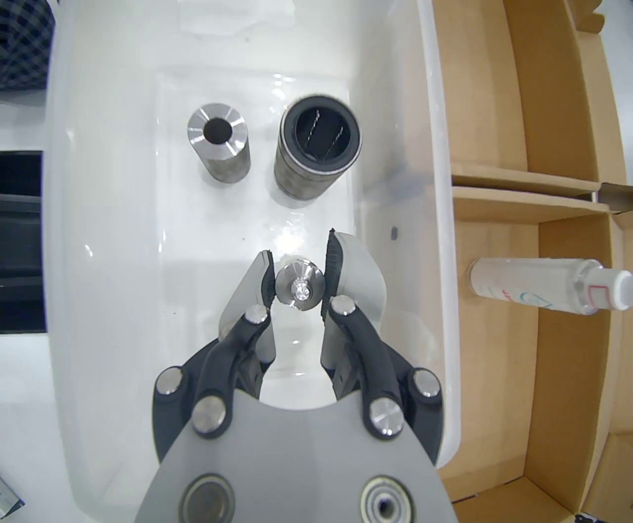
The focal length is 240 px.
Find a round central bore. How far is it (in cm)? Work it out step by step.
Position in the image: (217, 133)
Opposite edges: (203, 130), (232, 130)
Span in the image = 232 - 203 = 29 px
Actual span ≈ 1.9 cm
Distance = focal length · actual span / span in the image = 240 · 1.9 / 29 = 15.7 cm
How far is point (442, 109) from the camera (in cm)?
12.4
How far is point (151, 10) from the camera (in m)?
0.138
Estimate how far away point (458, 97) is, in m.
0.236
